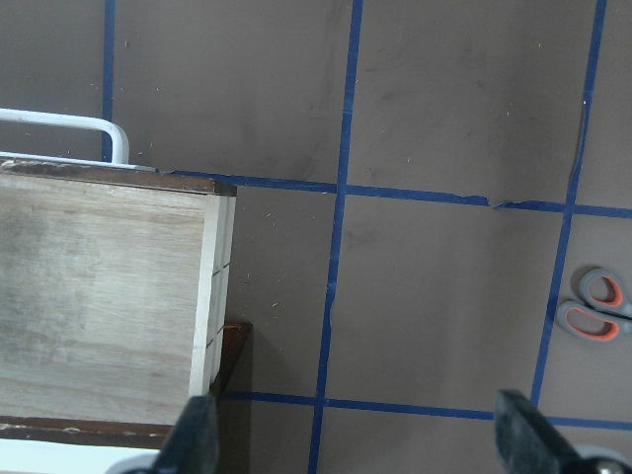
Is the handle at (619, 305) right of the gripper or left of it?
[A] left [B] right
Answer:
[B]
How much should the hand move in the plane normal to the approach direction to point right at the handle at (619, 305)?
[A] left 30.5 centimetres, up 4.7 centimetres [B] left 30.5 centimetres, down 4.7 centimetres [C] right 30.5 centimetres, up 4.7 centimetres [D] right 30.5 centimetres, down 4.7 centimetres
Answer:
[D]
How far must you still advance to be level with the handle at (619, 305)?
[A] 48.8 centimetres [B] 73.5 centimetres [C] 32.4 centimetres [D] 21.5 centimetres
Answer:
[C]
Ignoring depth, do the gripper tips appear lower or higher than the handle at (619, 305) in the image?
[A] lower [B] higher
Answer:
[A]
